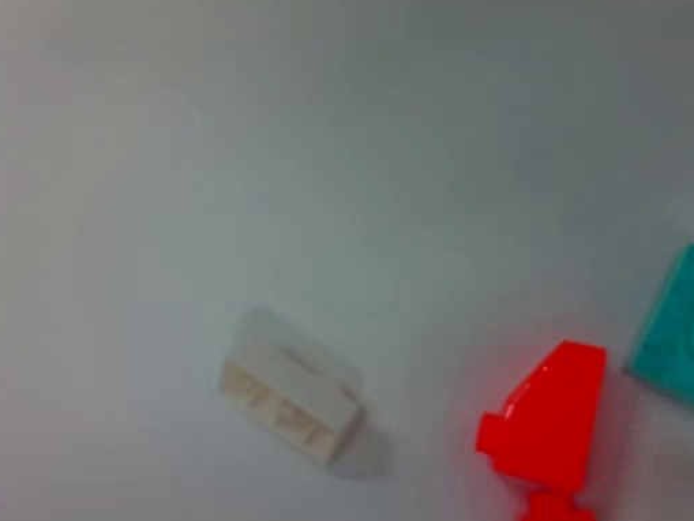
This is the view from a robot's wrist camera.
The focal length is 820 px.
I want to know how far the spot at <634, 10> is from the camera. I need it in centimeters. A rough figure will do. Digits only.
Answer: 20
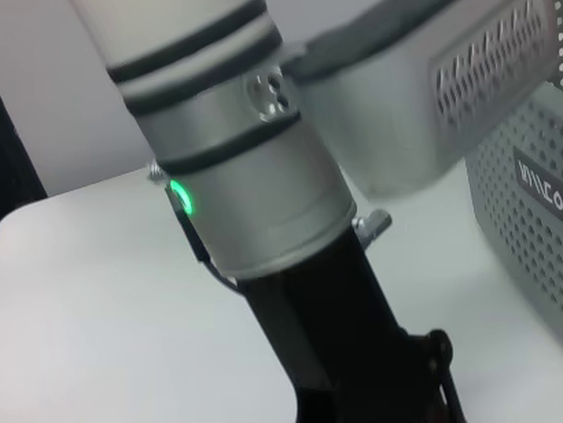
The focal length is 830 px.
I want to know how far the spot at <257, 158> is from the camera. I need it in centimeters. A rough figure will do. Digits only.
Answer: 26
